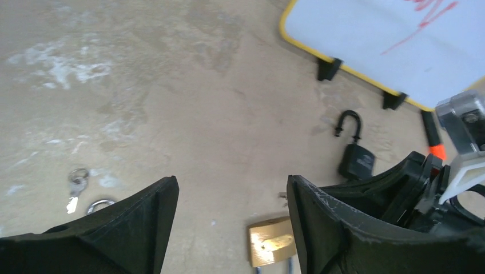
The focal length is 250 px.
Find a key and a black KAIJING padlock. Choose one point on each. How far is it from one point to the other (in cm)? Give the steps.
Key: pixel (78, 177), depth ≈ 23.5 cm
Black KAIJING padlock: pixel (356, 165), depth ≈ 35.9 cm
Offset in the image plane ≈ 32.3 cm
Depth offset = 35.9 - 23.5 = 12.4 cm
Total distance = sqrt(offset in the image plane^2 + depth offset^2) = sqrt(32.3^2 + 12.4^2) = 34.6 cm
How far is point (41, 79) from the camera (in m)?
0.225
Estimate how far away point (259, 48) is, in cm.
32.2
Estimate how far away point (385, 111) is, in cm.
42.7
